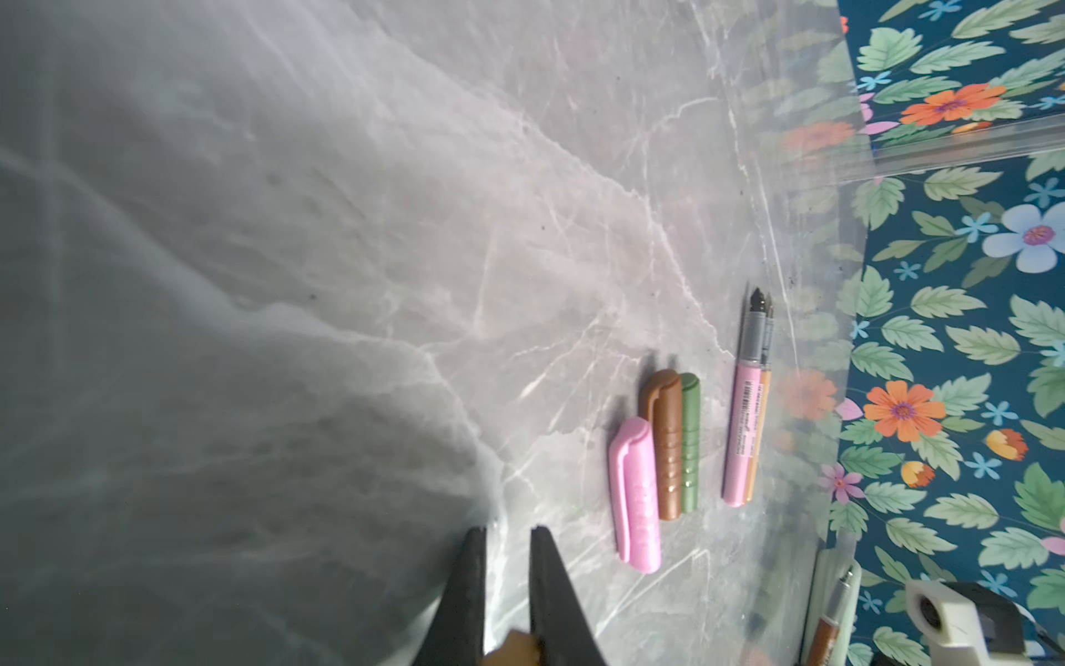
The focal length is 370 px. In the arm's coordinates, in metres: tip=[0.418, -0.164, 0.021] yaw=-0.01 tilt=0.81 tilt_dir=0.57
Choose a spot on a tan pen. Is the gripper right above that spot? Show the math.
Tan pen: pixel (663, 398)
Going straight down, the gripper lands at: (488, 538)
Error right in the picture ~ 0.079 m
Error up in the picture ~ 0.026 m
Picture right, in the arm's axes = (cos(yaw), sin(yaw)) = (cos(-0.01), sin(-0.01)) = (1.000, -0.010)
Picture up, in the arm's axes = (-sin(yaw), cos(yaw)) = (0.010, 1.000)
Move = error right * picture right + error up * picture up = 0.079 * (1.000, -0.010) + 0.026 * (0.010, 1.000) = (0.079, 0.025) m
Target = tip + move = (0.418, -0.164) + (0.079, 0.025) = (0.497, -0.139) m
Distance to move = sqrt(0.079**2 + 0.025**2) = 0.083 m
Lined up (within 0.02 m)? 0.083 >= 0.02, so no
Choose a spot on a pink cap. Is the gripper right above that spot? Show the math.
Pink cap: pixel (634, 487)
Going straight down, the gripper lands at: (488, 538)
Error right in the picture ~ 0.062 m
Error up in the picture ~ -0.002 m
Picture right, in the arm's axes = (cos(yaw), sin(yaw)) = (cos(-0.01), sin(-0.01)) = (1.000, -0.010)
Picture up, in the arm's axes = (-sin(yaw), cos(yaw)) = (0.010, 1.000)
Move = error right * picture right + error up * picture up = 0.062 * (1.000, -0.010) + (-0.002) * (0.010, 1.000) = (0.062, -0.003) m
Target = tip + move = (0.418, -0.164) + (0.062, -0.003) = (0.480, -0.167) m
Distance to move = sqrt(0.062**2 + (-0.003)**2) = 0.062 m
Lined up (within 0.02 m)? 0.062 >= 0.02, so no
